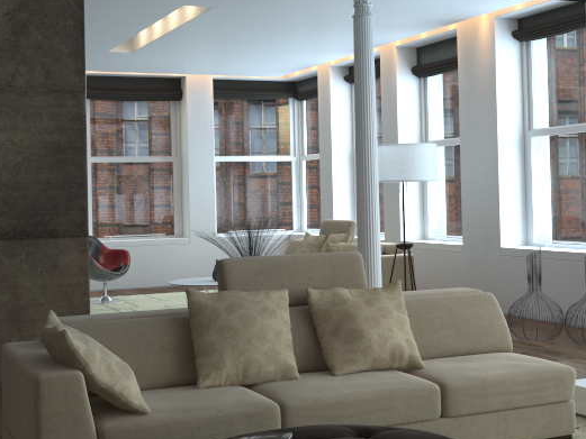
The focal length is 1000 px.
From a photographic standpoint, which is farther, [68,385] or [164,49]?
[164,49]

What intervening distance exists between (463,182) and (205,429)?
690 cm

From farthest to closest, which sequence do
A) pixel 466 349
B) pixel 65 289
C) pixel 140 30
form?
pixel 140 30 > pixel 65 289 > pixel 466 349

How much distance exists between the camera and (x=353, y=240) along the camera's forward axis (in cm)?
1160

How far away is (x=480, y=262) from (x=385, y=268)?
997 millimetres

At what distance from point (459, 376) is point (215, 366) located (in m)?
1.13

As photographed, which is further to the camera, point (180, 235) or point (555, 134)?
point (180, 235)

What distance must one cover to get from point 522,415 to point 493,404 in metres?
0.19

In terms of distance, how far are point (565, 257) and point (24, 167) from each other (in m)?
4.89

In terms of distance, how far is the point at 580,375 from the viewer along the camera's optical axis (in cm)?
662

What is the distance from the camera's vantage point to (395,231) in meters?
12.0

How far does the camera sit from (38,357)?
14.0ft

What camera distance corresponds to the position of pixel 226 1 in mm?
8871

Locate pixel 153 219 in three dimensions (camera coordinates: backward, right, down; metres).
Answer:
(-14.47, -2.00, -0.01)

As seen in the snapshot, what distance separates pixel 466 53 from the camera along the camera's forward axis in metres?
10.4

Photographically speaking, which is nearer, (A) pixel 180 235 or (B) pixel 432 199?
(B) pixel 432 199

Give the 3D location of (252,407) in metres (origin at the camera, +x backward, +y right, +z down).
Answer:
(-4.21, -0.17, 0.78)

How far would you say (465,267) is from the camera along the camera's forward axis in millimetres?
10572

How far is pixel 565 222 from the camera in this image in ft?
31.3

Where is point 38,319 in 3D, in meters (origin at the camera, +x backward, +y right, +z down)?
(-6.86, -1.71, 0.67)

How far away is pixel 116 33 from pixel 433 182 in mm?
4035

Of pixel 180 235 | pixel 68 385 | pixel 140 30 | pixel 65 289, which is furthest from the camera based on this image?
pixel 180 235

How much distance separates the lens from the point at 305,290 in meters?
5.04
